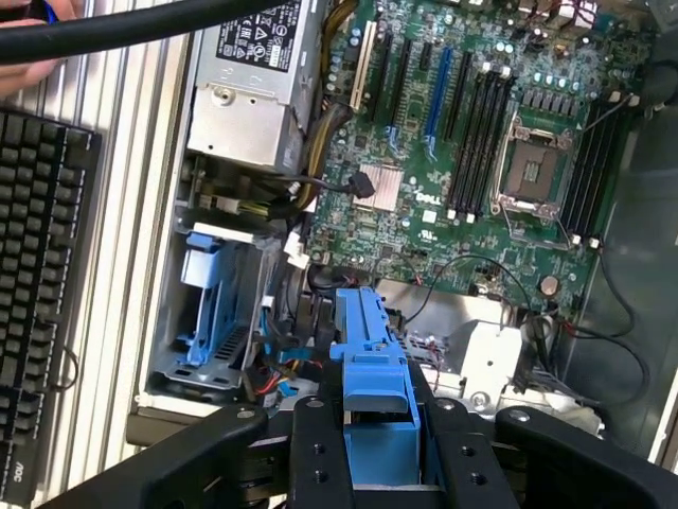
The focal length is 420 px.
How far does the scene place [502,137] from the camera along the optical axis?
0.436 meters

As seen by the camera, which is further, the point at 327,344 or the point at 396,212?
the point at 396,212

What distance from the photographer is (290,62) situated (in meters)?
0.284

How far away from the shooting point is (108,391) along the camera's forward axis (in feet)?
1.622

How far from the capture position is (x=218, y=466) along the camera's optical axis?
0.092 meters

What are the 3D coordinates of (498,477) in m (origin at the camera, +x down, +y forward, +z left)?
(0.041, 0.077, -0.030)

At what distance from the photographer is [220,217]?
0.361 meters

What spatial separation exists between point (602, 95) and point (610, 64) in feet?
0.113

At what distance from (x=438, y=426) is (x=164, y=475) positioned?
0.060 m

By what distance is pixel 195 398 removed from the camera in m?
0.316

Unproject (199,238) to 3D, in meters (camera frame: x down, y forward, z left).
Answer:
(-0.016, 0.309, 0.103)

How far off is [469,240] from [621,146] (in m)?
0.187

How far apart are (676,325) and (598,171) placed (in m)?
0.183

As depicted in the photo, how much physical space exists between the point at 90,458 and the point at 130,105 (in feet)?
1.386

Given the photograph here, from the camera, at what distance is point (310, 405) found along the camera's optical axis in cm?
10.8

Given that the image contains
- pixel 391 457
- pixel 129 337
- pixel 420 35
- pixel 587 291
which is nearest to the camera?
pixel 391 457

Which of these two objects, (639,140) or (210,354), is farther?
(639,140)

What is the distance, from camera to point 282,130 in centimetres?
29.5

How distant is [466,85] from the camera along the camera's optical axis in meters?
0.429

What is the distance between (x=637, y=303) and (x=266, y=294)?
1.117ft

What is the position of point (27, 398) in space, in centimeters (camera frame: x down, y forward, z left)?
(15.4, 45.5, 34.4)

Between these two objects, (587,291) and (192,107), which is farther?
(587,291)

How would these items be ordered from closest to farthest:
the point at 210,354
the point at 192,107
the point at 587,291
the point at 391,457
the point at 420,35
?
the point at 391,457 < the point at 192,107 < the point at 210,354 < the point at 420,35 < the point at 587,291
